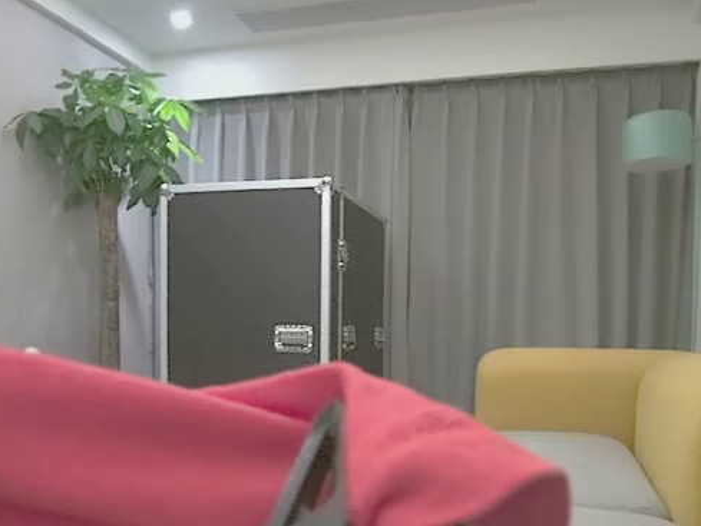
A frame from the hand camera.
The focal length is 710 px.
### The spot at pixel (383,101) — depth? (in feet) No need to be exact.
13 feet

### How far away from the viewer does the spot at pixel (459,376) sit? (in feet) No need to be exact.
12 feet

### How far is the spot at pixel (83,93) from me, looking through this camera? (in feet) No need to be exact.
11 feet

### If you measured straight from the spot at pixel (179,65) to the spot at pixel (138,244) with a ruler, what would you get? (in feet) No need to be exact.
4 feet

